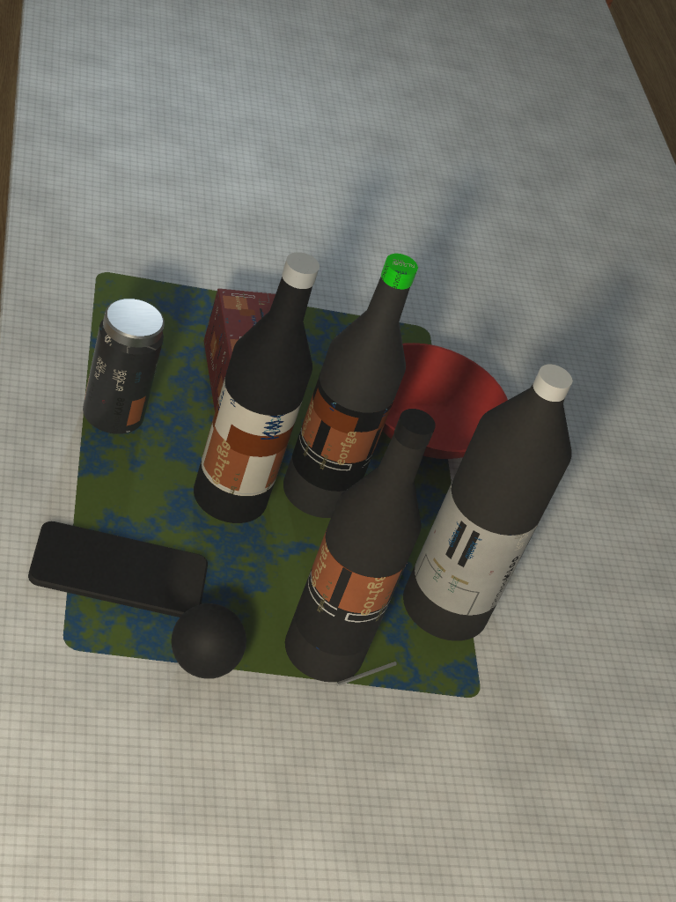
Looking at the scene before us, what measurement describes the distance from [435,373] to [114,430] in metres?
0.384

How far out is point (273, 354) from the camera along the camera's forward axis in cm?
142.5

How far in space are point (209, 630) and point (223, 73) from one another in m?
1.022

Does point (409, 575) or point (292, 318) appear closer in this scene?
point (292, 318)

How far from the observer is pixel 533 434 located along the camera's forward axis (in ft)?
4.463

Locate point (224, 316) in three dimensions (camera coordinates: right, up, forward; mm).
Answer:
(-119, 141, 1661)

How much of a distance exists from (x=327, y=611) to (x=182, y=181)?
29.65 inches

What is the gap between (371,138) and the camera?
2.128m

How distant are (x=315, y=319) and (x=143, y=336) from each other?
13.69 inches

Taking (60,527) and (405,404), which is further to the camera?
(405,404)

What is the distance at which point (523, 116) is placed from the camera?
7.467 feet

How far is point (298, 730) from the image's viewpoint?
140.5 centimetres

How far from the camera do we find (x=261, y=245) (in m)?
1.896

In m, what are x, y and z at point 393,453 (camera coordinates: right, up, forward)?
(0.045, -0.002, 1.289)

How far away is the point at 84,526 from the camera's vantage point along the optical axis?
4.947ft

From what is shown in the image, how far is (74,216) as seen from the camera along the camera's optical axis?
184.1 centimetres
